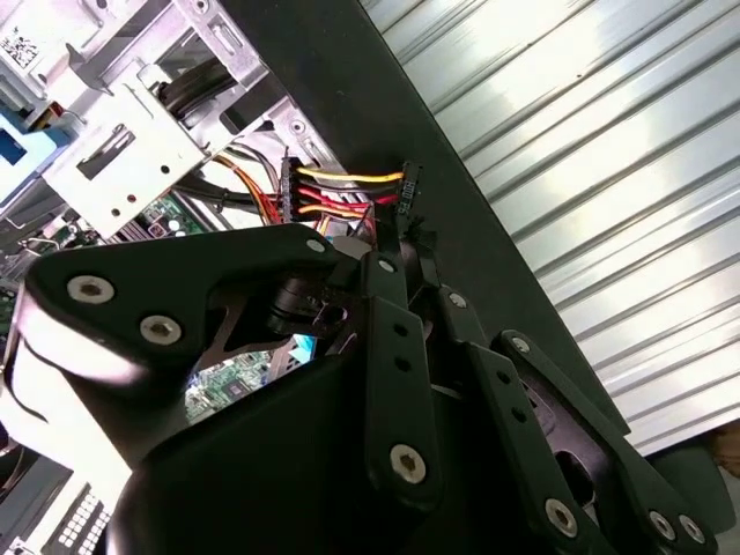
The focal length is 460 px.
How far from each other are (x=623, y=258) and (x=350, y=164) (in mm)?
301

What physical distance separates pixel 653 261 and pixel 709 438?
418 mm

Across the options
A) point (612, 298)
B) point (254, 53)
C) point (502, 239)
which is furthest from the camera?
point (612, 298)

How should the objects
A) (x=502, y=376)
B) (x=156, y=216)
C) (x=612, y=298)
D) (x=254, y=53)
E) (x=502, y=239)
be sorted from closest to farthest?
(x=502, y=376) → (x=254, y=53) → (x=502, y=239) → (x=156, y=216) → (x=612, y=298)

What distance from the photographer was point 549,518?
0.07m

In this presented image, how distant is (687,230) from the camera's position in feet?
1.18

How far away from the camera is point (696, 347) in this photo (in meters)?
0.41

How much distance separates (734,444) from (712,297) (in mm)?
416

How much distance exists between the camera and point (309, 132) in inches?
6.44

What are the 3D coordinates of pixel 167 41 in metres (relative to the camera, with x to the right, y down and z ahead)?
(-0.071, -0.082, 0.159)

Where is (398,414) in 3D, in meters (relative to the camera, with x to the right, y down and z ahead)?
(0.005, 0.022, 0.071)

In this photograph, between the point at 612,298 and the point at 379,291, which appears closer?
the point at 379,291

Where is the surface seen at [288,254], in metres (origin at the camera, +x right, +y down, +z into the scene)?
(-0.018, -0.005, 0.104)

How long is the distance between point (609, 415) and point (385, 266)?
15.9 cm

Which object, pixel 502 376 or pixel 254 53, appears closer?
pixel 502 376

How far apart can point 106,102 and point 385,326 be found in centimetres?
14.6

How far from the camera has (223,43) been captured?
0.497 ft

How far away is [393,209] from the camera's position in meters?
0.16

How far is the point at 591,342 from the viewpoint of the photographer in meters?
0.41

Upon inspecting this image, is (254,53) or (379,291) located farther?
(254,53)

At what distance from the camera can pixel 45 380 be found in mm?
67

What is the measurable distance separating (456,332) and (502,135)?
260 millimetres

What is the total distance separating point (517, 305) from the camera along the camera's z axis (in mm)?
190
